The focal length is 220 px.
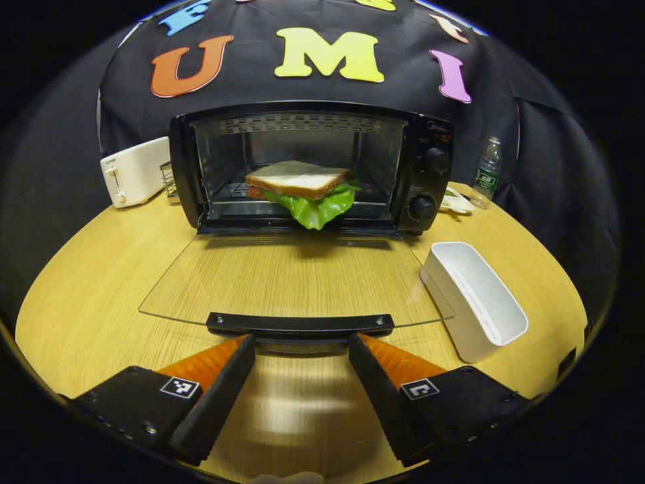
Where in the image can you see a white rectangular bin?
(474, 299)

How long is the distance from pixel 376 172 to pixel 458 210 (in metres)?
0.209

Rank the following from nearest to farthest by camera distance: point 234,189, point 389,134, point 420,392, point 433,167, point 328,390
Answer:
point 420,392, point 328,390, point 433,167, point 389,134, point 234,189

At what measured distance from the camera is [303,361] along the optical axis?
15.4 centimetres

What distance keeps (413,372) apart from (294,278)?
0.176 m

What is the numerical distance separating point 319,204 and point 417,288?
156mm

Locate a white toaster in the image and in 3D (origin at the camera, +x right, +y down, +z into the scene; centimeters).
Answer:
[133,171], at (-41.8, -18.7, 31.2)

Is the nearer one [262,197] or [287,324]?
[287,324]

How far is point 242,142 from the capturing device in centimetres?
36.6

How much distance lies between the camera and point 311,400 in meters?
0.123

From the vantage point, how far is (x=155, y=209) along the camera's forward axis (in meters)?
0.363

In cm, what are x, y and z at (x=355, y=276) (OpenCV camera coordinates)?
(3.8, 4.5, 24.4)

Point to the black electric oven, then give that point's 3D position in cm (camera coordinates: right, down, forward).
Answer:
[310, 109], at (-1.0, -15.8, 18.4)

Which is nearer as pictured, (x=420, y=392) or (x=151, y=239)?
(x=420, y=392)

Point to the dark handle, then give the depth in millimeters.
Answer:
(299, 324), 142 millimeters

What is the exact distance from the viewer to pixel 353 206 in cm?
28.2

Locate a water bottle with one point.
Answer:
(488,175)

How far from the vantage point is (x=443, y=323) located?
0.183 m

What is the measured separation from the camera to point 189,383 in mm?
60

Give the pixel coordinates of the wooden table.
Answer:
(95, 281)

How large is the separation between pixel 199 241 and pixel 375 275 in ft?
0.840

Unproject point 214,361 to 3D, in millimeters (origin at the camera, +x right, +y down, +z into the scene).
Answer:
(-59, 77, 91)

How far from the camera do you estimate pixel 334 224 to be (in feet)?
0.915
